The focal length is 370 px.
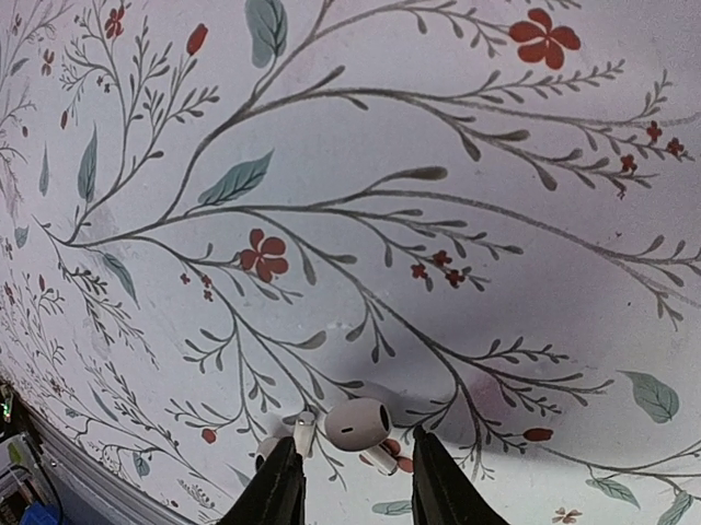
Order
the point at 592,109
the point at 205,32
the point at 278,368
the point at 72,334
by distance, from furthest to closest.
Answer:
the point at 72,334
the point at 278,368
the point at 205,32
the point at 592,109

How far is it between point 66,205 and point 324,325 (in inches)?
5.13

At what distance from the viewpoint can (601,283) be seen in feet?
0.24

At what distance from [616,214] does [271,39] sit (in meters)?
0.09

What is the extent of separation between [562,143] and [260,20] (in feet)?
0.26

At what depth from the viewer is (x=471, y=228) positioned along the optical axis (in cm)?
8.0

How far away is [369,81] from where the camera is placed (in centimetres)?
7.8

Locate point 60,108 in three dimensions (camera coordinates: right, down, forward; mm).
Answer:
(-125, -65, 118)

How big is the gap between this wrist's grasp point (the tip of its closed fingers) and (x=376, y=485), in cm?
3.4

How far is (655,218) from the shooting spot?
0.210ft

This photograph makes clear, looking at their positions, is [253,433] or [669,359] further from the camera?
[253,433]

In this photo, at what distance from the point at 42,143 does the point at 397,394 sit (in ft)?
0.61

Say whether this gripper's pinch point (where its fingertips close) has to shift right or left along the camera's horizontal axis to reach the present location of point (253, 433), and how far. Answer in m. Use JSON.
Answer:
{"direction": "left", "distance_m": 0.038}

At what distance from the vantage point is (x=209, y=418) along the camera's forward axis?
134 mm

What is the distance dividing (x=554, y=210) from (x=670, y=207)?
0.03 meters

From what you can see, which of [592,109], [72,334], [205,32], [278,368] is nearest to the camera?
[592,109]

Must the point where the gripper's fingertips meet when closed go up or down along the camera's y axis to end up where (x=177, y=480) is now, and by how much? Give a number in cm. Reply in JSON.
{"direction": "down", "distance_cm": 7.0}

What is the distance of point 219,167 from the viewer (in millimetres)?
97

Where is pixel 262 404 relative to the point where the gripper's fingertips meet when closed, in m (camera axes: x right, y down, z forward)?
(-0.032, -0.003, 0.026)

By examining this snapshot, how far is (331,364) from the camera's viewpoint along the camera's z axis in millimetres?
104

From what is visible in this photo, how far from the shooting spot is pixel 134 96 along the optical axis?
10.1cm

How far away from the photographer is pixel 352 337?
0.324 ft

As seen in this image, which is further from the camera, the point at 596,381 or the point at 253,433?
the point at 253,433

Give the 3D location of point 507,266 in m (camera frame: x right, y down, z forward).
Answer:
(0.035, 0.001, 0.079)

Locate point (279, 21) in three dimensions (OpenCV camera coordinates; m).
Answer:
(-0.018, -0.060, 0.079)

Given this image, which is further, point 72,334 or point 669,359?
point 72,334
